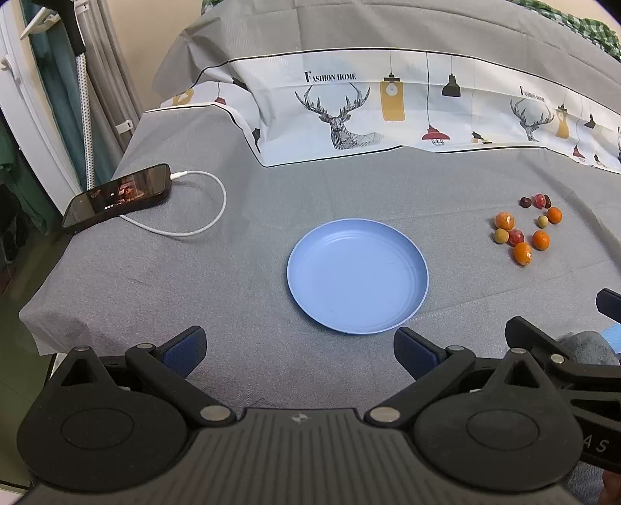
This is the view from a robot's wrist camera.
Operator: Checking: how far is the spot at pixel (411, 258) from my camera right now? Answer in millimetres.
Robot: I'd say 401 mm.
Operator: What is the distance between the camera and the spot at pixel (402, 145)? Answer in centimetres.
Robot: 60.8 cm or so.
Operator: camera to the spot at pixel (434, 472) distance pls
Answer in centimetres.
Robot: The spot at pixel (434, 472) sits about 4.0 cm away.
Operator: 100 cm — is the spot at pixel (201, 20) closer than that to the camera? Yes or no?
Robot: yes
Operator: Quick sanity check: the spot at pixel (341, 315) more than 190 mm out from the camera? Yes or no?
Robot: yes
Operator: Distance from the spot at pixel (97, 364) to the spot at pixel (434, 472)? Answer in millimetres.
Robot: Estimated: 97 mm.
